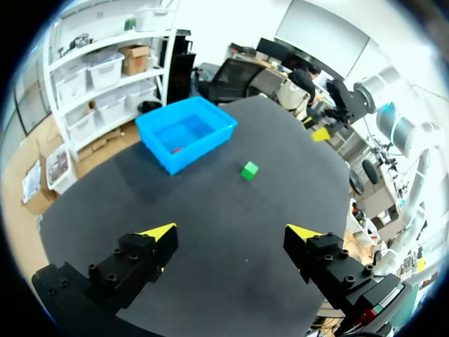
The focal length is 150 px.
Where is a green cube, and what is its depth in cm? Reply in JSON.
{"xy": [249, 170], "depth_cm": 36.7}
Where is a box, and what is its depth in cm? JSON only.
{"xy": [204, 149], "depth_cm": 36.7}
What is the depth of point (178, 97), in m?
1.637
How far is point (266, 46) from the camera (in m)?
2.119
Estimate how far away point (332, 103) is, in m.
1.946
